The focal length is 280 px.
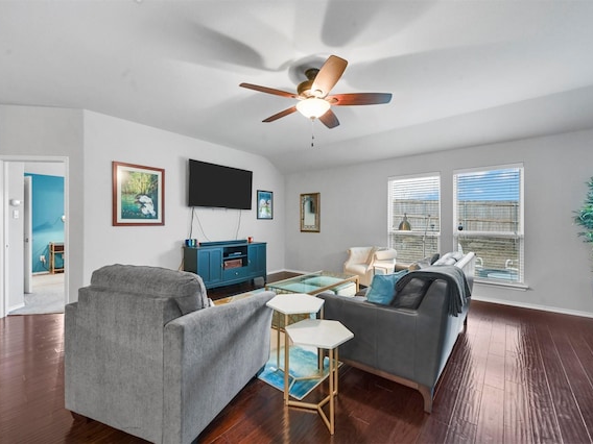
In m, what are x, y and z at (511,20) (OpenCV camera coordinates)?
(1.53, -1.44, 2.01)

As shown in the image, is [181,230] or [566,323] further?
[181,230]

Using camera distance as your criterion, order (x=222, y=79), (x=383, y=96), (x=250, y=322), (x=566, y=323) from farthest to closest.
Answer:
(x=566, y=323)
(x=222, y=79)
(x=383, y=96)
(x=250, y=322)

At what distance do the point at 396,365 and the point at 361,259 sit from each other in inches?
131

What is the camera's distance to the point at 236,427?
170cm

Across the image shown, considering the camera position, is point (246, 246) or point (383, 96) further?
point (246, 246)

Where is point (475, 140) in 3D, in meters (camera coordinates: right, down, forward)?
(2.70, -1.24, 4.24)

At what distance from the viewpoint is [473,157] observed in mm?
4471

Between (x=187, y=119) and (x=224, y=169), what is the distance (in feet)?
4.56

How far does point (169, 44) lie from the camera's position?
2305 mm

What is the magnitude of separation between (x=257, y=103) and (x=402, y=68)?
1.70 metres

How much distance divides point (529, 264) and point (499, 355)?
7.18ft

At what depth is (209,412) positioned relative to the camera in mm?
1595

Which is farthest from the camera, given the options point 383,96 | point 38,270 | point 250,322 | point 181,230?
point 38,270

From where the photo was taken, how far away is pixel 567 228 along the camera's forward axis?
381cm

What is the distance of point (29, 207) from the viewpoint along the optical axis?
482 centimetres

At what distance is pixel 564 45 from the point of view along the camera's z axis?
2273 mm

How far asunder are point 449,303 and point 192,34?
8.95 feet

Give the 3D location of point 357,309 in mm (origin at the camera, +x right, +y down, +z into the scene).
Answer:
(466, 665, 2140)

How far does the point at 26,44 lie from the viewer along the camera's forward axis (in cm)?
231

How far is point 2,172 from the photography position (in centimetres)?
355

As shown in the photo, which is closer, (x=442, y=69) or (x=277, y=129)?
(x=442, y=69)

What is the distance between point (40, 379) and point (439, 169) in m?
5.56
